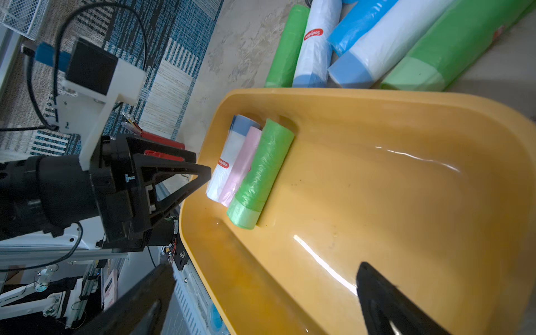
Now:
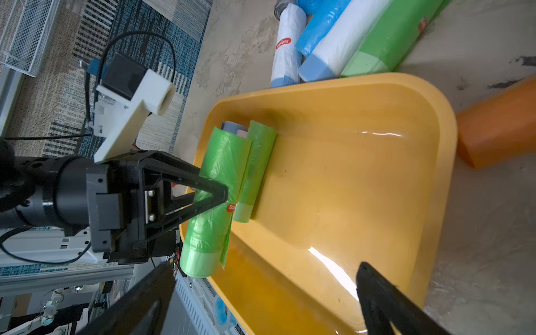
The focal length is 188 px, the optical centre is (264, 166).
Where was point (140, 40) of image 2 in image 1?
[150, 11]
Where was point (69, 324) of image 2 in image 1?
[63, 292]
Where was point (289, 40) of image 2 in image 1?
[321, 32]
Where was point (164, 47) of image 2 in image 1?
[176, 21]
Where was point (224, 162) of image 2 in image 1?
moved
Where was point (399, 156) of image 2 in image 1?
[443, 188]
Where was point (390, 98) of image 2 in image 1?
[452, 123]
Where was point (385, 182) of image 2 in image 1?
[421, 215]
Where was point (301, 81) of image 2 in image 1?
[330, 82]
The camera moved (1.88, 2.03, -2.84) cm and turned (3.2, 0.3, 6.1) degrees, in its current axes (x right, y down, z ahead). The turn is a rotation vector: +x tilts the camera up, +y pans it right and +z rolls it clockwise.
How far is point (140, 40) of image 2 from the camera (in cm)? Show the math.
Same point in image 1: (150, 11)
Lens distortion: small, but non-square pixels can throw off triangulation
Estimated depth ≈ 63.6 cm
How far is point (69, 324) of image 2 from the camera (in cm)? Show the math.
Same point in image 1: (63, 292)
Lens distortion: small, but non-square pixels can throw off triangulation
Estimated depth ≈ 98.8 cm
